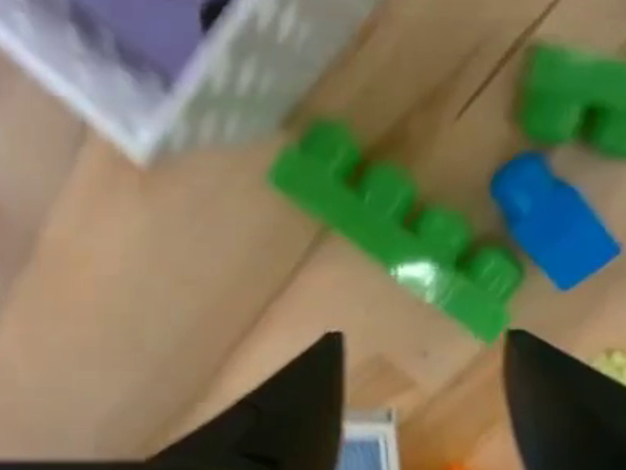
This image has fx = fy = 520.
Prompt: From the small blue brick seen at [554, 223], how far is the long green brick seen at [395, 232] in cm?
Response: 6.8

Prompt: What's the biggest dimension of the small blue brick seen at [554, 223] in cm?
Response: 6.0

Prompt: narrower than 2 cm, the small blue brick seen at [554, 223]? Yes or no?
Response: No

